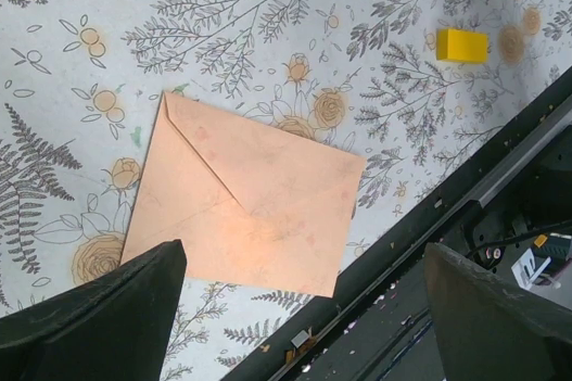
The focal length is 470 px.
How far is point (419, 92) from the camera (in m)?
0.396
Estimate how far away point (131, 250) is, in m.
0.285
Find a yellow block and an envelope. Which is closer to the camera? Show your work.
Yellow block: pixel (460, 43), depth ≈ 40.0 cm
Envelope: pixel (246, 192), depth ≈ 32.0 cm
Depths: 32.0 < 40.0
Closer to the camera: envelope
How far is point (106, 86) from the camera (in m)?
0.273
